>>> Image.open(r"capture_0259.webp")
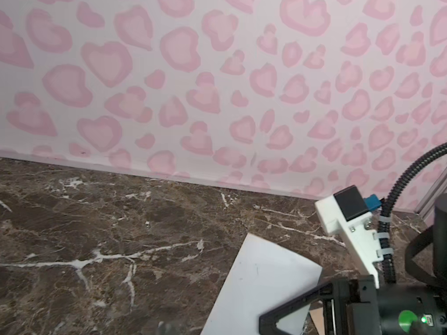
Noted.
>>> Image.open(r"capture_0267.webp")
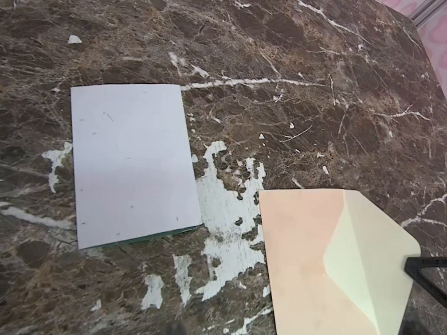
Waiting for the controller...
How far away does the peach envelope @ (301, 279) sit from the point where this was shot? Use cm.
29.3 centimeters

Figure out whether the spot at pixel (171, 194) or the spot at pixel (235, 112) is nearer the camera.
the spot at pixel (171, 194)

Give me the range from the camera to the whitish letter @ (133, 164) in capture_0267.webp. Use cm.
26.5 centimeters

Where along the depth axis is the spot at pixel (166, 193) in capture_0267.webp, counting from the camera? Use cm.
26.2 centimeters

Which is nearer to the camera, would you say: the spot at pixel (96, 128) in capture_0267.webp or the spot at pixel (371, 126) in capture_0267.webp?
the spot at pixel (96, 128) in capture_0267.webp

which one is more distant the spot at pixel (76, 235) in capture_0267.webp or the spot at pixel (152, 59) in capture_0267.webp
the spot at pixel (152, 59) in capture_0267.webp

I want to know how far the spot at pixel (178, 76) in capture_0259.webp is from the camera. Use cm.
58.1 centimeters

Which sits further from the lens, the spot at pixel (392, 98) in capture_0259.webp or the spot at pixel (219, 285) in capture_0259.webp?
the spot at pixel (392, 98) in capture_0259.webp

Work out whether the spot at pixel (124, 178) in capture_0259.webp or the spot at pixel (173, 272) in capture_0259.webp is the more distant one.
the spot at pixel (124, 178) in capture_0259.webp

